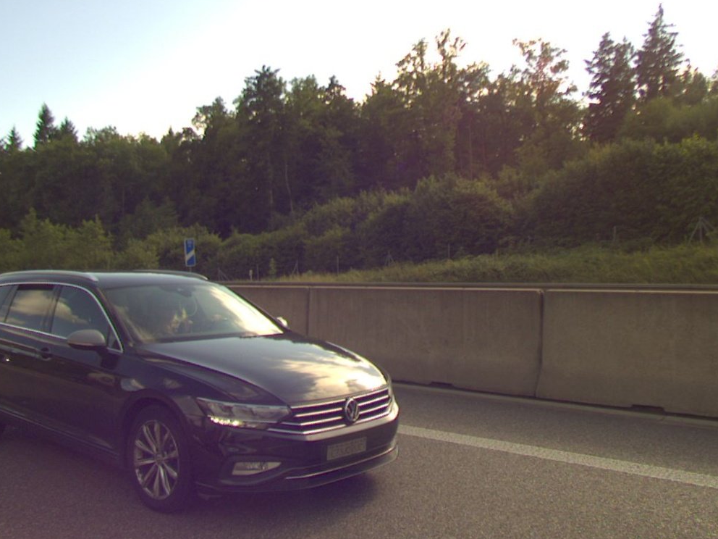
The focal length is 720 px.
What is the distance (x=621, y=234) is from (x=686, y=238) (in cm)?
283

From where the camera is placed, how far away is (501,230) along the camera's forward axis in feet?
132

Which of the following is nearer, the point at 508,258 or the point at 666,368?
the point at 666,368

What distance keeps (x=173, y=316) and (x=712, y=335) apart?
16.7ft

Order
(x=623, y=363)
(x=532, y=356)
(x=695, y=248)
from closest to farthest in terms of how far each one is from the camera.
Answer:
(x=623, y=363) < (x=532, y=356) < (x=695, y=248)

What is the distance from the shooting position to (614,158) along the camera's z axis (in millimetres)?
36401

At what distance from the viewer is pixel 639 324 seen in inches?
299

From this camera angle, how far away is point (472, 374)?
339 inches

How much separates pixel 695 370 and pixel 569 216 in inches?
1231

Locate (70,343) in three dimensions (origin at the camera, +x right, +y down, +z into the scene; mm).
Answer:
(-1890, 465, 4601)

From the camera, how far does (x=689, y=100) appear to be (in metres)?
61.0

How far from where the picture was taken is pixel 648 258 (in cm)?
2958

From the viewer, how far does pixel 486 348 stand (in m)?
8.63

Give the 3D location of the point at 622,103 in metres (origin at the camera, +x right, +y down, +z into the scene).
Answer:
(21.01, -12.95, 59.61)

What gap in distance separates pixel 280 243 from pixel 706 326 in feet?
150

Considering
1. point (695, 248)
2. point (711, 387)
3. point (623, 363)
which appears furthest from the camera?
point (695, 248)

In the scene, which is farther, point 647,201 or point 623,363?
point 647,201

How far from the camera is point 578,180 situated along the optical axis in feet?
123

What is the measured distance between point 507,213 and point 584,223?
16.1ft

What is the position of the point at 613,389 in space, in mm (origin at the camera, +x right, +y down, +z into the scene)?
(2576, 1182, 7606)

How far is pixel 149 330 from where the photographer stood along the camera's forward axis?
5979 mm

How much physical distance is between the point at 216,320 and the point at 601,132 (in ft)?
194

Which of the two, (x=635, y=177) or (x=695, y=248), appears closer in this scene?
(x=695, y=248)
